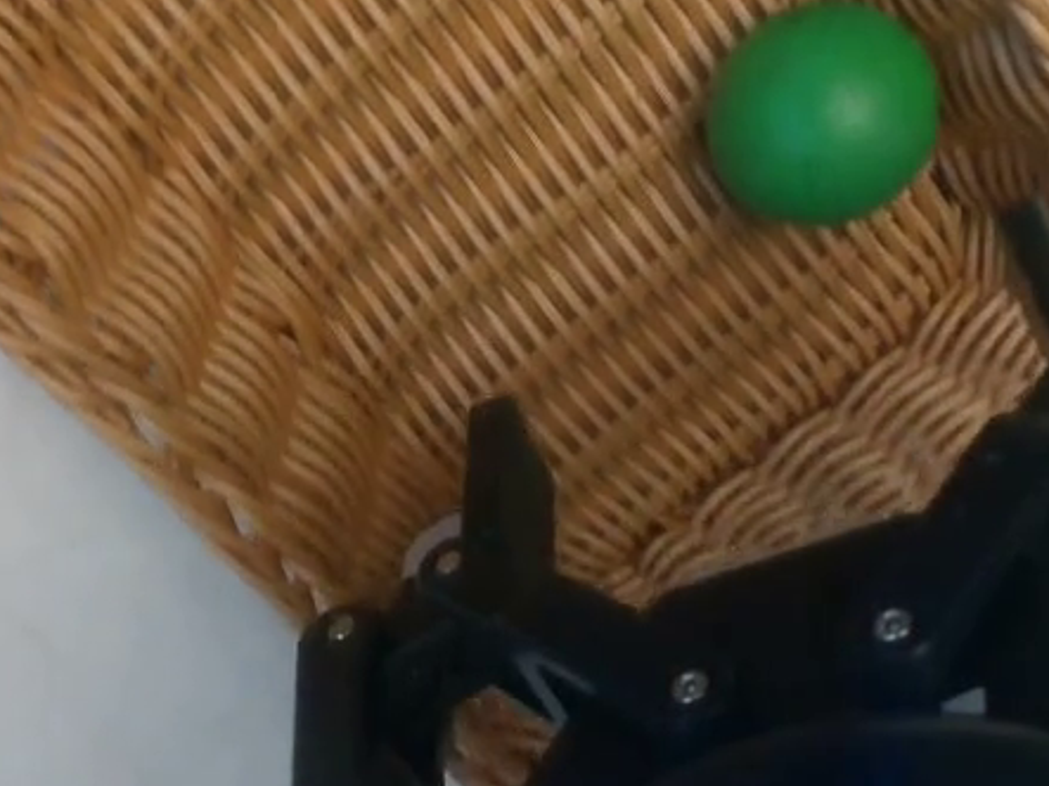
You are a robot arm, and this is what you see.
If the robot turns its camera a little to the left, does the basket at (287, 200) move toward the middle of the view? yes
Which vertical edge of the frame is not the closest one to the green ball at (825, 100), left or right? left
